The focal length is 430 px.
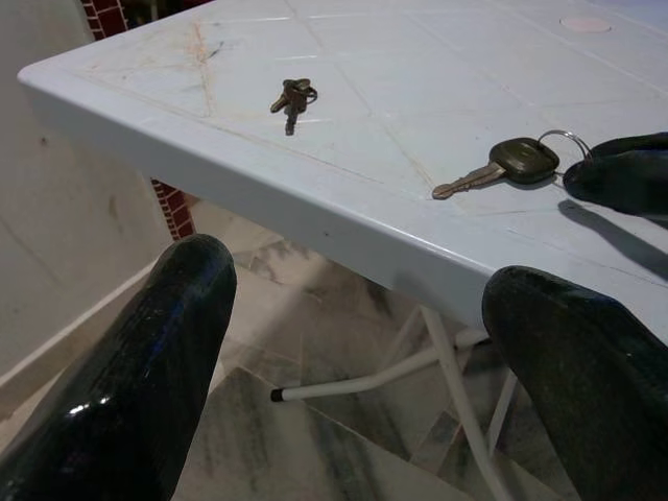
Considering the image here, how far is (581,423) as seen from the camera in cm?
7.0

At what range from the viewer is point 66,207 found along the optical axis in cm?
83.2

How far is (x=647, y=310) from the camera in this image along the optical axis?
17.4 cm

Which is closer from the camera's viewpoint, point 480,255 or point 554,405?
point 554,405

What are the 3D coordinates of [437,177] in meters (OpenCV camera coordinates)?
(0.057, -0.040, 0.242)

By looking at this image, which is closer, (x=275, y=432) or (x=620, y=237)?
(x=620, y=237)

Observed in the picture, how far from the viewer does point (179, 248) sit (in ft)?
0.292

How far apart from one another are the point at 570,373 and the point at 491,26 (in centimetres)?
45.2

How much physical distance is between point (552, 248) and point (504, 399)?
2.328ft

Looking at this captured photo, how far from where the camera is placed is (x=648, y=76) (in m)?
0.349

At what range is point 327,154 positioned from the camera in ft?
0.853

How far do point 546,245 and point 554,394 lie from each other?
0.464ft

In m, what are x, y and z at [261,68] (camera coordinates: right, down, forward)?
(-0.063, -0.149, 0.352)

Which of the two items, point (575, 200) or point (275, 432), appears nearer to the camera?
point (575, 200)

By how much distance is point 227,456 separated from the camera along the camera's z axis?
0.829 meters

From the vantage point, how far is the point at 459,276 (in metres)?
0.202

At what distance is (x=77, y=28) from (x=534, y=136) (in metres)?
0.793

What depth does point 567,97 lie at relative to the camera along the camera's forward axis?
318 millimetres

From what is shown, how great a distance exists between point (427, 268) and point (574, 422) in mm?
141

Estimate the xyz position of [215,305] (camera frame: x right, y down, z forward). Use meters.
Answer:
(-0.024, 0.011, 0.085)

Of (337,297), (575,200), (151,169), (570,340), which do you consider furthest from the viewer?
(337,297)

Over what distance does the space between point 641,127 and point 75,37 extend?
845 millimetres

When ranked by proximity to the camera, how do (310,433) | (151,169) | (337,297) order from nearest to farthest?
1. (151,169)
2. (310,433)
3. (337,297)
